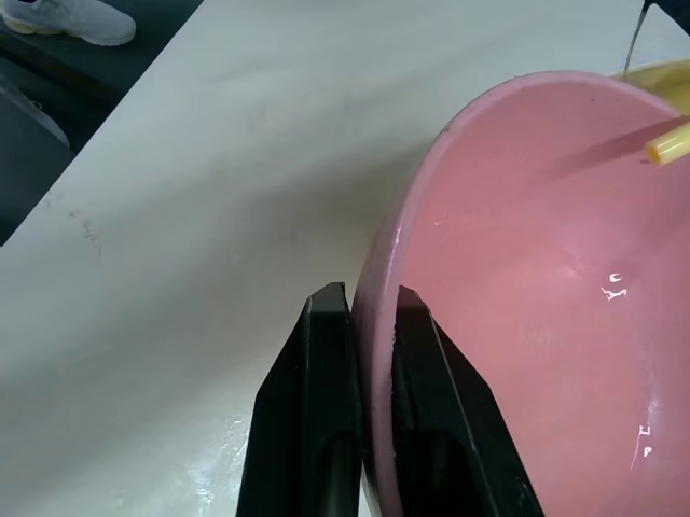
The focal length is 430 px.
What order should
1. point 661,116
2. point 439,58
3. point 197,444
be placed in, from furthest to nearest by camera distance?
1. point 439,58
2. point 197,444
3. point 661,116

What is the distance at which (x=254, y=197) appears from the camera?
0.253m

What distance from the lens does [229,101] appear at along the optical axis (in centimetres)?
26.7

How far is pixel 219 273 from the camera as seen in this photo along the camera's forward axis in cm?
23.4

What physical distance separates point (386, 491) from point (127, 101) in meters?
0.262

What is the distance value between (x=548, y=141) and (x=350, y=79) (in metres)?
0.210

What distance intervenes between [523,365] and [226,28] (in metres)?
0.274

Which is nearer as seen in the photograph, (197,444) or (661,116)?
(661,116)

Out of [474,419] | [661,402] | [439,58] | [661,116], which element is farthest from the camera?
[439,58]

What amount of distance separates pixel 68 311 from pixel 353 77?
0.229 metres

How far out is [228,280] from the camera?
234 millimetres

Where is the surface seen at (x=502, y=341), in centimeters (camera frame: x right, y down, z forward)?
(5.2, 2.7, 13.5)

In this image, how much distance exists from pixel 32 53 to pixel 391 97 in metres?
1.052

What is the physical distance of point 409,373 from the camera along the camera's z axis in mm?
63

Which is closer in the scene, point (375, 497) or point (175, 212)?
point (375, 497)

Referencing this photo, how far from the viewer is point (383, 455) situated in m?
0.063

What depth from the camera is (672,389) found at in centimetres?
14.8

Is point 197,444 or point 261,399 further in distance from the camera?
point 197,444

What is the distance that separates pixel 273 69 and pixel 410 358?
0.265m

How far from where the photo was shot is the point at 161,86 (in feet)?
0.847

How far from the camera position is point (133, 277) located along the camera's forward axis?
222 millimetres

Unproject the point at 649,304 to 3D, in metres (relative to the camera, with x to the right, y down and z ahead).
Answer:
(0.111, 0.016, 0.150)

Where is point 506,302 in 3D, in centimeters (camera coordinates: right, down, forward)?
(5.4, 1.4, 13.7)
